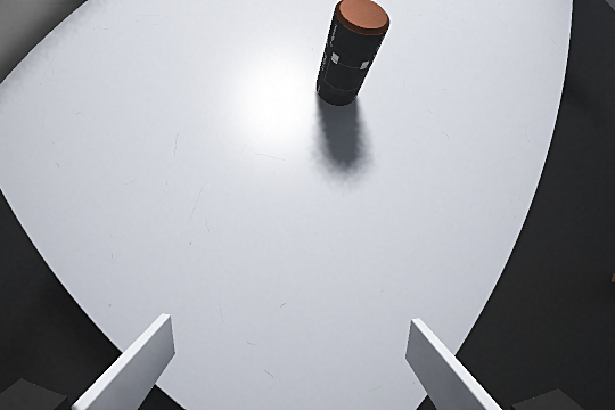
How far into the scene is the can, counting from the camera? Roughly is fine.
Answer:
About 0.27 m.
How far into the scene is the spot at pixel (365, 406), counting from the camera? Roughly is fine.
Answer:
About 0.29 m.
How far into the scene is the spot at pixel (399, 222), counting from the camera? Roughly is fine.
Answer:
About 0.34 m.
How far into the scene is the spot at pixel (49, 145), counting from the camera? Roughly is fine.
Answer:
About 0.33 m.
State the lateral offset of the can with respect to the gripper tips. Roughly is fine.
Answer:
Right: 0.05 m.
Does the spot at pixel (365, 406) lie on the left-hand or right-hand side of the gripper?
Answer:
Right.
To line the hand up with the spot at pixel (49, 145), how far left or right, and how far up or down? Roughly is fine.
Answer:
Left: 0.32 m and up: 0.11 m.
